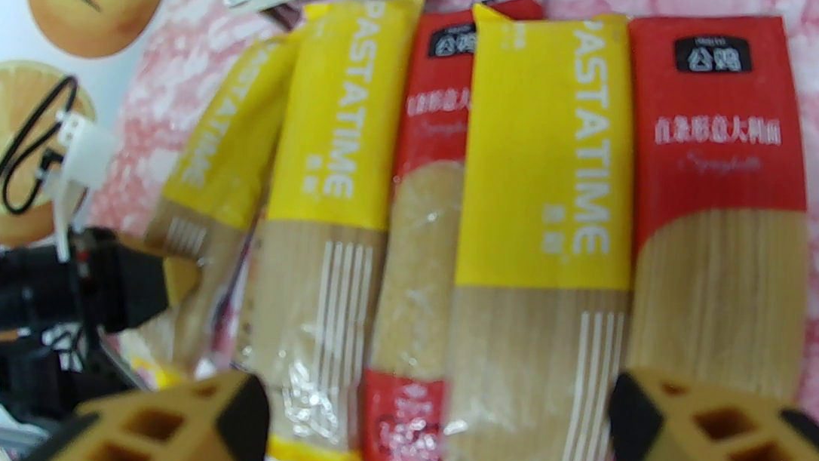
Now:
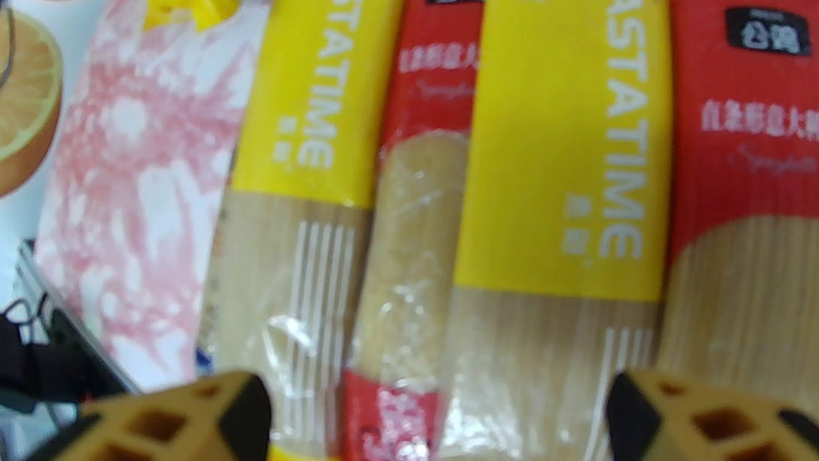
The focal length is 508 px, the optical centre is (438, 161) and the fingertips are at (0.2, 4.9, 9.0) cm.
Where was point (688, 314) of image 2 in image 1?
[652, 299]
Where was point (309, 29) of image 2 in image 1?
[330, 82]
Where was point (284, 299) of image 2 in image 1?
[312, 309]
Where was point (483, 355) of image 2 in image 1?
[479, 342]
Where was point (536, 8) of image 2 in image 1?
[516, 55]
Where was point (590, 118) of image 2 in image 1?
[562, 142]
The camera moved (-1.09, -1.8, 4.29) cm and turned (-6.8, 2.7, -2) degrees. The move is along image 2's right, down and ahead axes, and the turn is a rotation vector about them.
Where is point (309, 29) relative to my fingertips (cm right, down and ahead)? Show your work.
Same point in image 1: (330, 82)
Lens distortion: too large to triangulate
Estimated depth ≈ 24.5 cm
Right of the camera ≈ -6.6 cm
Down from the camera ≈ -6.7 cm
From the fingertips = (right, down, depth) - fingertips = (-6.6, -6.7, 24.5) - (0.2, 4.9, 9.0) = (-6.8, -11.6, 15.5) cm
If I closed now, would that point be between the fingertips? no
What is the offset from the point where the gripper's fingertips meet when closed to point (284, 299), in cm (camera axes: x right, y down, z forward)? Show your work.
Same point in image 1: (312, 309)
Lens distortion: small
With the camera's turn undone = (312, 309) rotated by (6.8, -2.7, 2) degrees = (286, 242)
Shift in y = 242 - 299 = -57 px
Pixels from centre = 242 - 161 = 81 px
Depth = (focal length * move down - pixels from centre * move ahead) / shift = (508 * (-1.8) - 81 * 4.29) / (-57) = (-914.4 - 347.49) / (-57) = -1261.89 / (-57) = 22.1 cm
Right of the camera ≈ -7.2 cm
Down from the camera ≈ 6.4 cm
From the fingertips = (right, down, depth) - fingertips = (-7.2, 6.4, 22.1) - (0.2, 4.9, 9.0) = (-7.4, 1.5, 13.1) cm
If I closed now, would that point be between the fingertips? no
